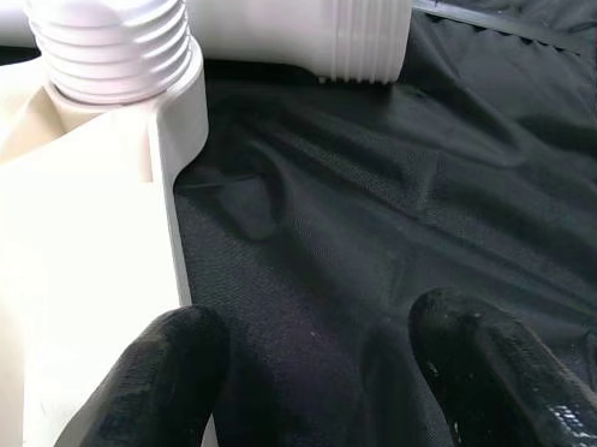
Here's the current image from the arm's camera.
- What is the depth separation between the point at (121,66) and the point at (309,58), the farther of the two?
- 0.064 metres
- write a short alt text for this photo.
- dark gripper fingertips over black fabric, near white ridged plastic parts.
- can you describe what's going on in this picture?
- a close-up view shows two dark, worn gripper fingertips reaching in from the bottom over black fabric. on the left is a white plastic holder with a ridged white piece sitting in its rounded end. another white cylinder with ridges at one end lies across the top.
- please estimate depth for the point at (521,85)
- 0.216 metres
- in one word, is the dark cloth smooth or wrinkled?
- wrinkled
